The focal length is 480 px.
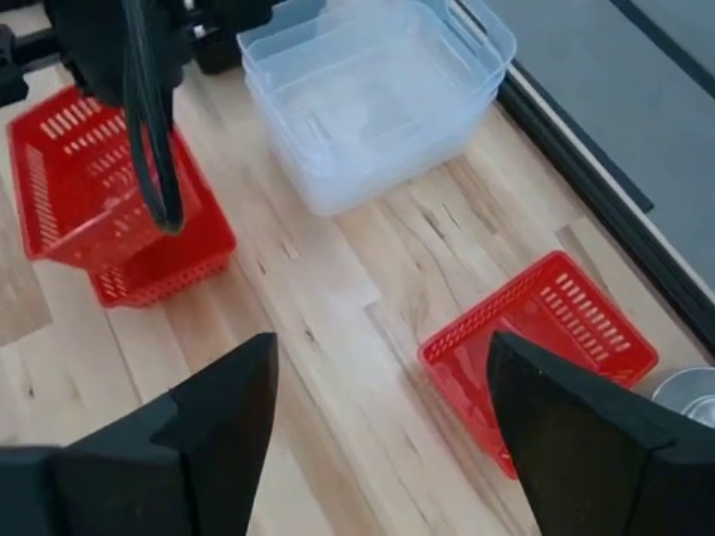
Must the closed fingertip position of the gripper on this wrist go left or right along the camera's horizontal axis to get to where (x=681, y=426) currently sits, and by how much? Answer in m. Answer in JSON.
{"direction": "right", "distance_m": 0.037}

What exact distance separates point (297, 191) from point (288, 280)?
0.093m

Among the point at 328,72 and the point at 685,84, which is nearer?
the point at 328,72

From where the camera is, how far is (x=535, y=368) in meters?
0.085

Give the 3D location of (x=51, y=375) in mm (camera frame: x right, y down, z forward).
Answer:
(-256, 90, 391)

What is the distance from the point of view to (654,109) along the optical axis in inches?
67.67

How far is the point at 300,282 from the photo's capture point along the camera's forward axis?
438 mm

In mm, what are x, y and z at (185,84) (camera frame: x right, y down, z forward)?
(-188, -200, 519)

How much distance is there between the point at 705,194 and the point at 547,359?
6.116 feet

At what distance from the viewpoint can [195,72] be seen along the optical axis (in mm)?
527

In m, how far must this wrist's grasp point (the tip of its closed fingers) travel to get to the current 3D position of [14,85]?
0.284

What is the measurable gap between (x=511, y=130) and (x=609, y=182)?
11.1 cm

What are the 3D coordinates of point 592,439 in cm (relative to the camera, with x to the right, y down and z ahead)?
(3.3, 2.4, 6.9)

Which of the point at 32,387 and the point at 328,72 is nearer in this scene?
the point at 32,387

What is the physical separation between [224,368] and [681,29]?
2391mm

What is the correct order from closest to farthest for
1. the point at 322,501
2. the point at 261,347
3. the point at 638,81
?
the point at 261,347 < the point at 322,501 < the point at 638,81

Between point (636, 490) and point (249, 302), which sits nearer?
point (636, 490)

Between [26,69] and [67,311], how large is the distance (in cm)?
21.4

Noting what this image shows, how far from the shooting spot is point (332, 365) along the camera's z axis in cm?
41.1

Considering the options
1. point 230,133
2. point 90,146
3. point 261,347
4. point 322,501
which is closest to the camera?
point 261,347

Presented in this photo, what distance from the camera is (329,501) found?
0.371m

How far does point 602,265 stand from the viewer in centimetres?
46.6

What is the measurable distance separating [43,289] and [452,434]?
0.376m

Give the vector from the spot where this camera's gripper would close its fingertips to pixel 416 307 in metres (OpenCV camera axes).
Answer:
(0.046, 0.016, 0.328)

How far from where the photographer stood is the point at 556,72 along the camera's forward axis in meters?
1.757

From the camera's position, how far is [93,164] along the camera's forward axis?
0.430m

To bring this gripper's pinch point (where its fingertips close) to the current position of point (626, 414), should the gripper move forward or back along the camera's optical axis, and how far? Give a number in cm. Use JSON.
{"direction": "back", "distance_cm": 4.1}
